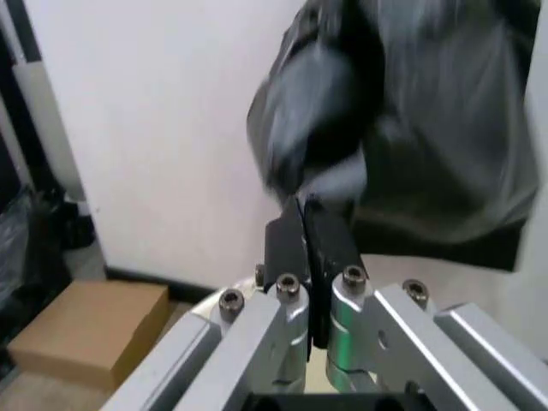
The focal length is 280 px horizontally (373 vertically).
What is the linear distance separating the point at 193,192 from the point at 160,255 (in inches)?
7.30

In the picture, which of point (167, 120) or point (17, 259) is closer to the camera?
point (167, 120)

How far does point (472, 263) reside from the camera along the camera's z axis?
0.365 meters

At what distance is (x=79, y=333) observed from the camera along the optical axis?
61.7 cm

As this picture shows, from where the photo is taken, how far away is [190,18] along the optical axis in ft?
1.531

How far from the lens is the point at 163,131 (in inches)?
22.10

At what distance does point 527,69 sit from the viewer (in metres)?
0.289

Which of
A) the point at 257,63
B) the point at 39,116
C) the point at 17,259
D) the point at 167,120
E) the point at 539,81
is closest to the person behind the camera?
the point at 539,81

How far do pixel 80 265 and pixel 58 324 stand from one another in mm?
327

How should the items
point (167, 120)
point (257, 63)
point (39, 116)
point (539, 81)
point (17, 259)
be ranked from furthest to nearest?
point (39, 116)
point (17, 259)
point (167, 120)
point (257, 63)
point (539, 81)

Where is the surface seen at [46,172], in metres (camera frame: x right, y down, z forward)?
(-0.833, -0.100, 1.031)

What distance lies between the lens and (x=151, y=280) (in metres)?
0.735

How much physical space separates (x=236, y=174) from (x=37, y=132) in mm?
906

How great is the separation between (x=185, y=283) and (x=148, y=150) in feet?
0.822

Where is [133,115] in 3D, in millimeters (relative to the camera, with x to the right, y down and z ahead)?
(-286, -146, 580)

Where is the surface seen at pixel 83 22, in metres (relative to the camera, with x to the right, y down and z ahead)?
(-0.377, -0.282, 0.559)

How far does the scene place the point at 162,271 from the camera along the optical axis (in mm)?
697

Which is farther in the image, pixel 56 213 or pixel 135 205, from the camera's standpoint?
pixel 56 213

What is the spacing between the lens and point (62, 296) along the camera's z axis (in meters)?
0.717

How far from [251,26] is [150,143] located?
29.3cm

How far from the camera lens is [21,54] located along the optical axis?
102.7cm

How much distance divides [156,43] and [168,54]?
1.14 inches

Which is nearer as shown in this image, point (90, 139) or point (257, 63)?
point (257, 63)
